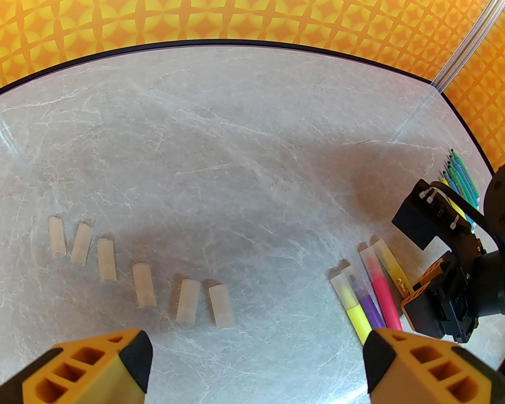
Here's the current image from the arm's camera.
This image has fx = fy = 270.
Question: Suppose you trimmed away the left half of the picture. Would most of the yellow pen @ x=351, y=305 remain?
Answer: yes

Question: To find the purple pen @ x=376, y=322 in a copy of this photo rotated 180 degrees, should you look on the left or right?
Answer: left

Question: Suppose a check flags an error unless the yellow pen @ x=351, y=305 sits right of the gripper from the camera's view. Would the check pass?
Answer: yes

